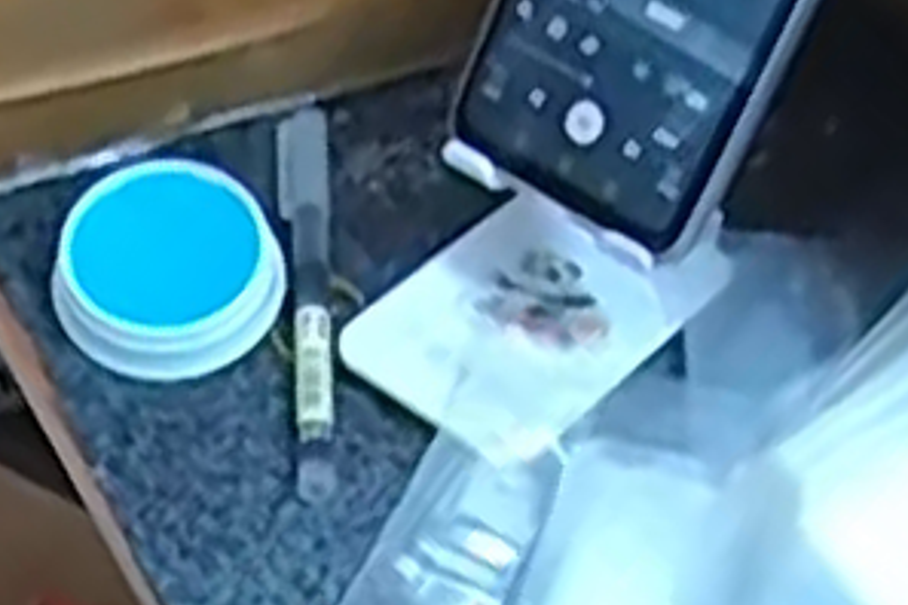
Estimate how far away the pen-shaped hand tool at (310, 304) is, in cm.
51.6
